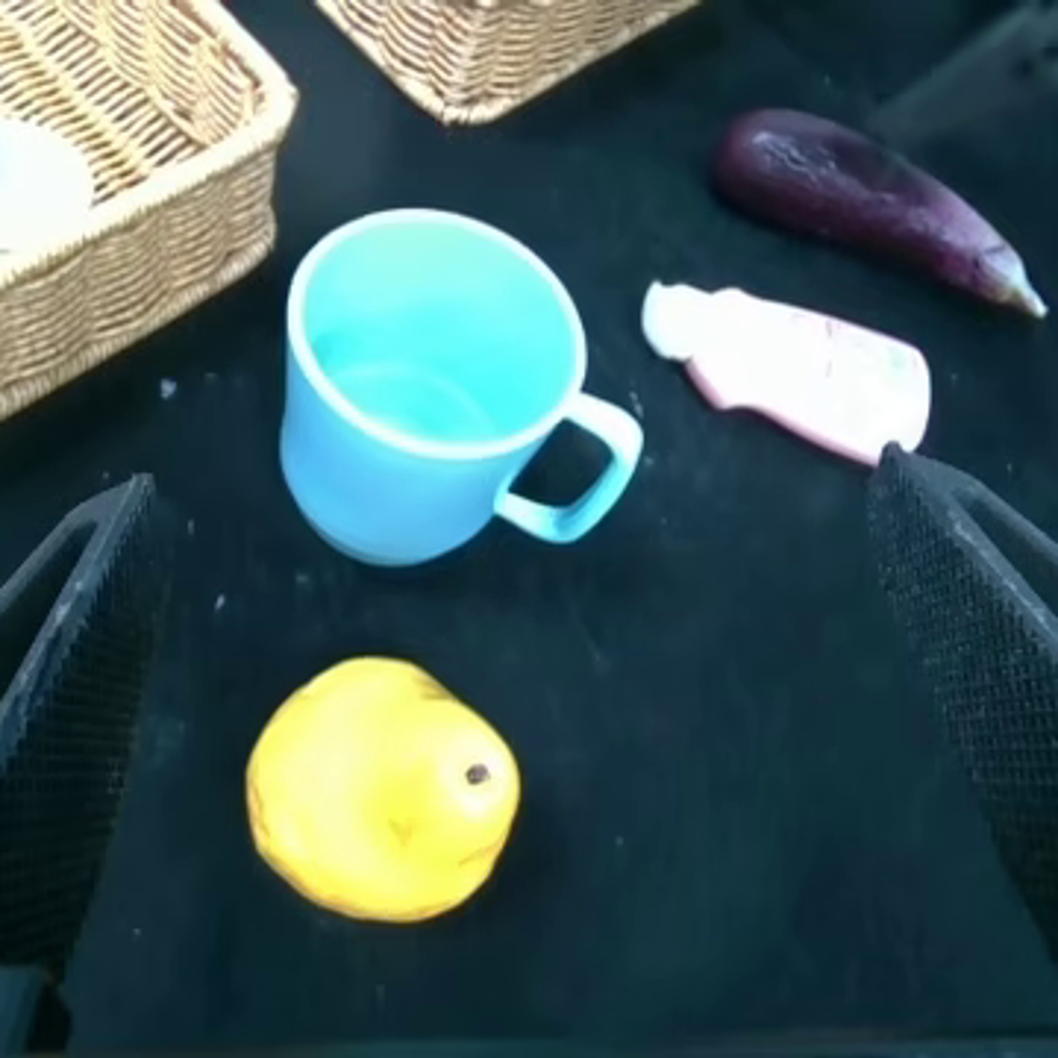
Q1. Between the yellow pear-like fruit at (383, 768) and the light blue mug at (436, 327), what's the distance? No need to be exact.
A1. 143 millimetres

Q2. The yellow pear-like fruit width? No need to be exact.
A2. 70 millimetres

Q3. Which is at a greater distance from the camera, the light blue mug or the yellow pear-like fruit?
A3. the light blue mug

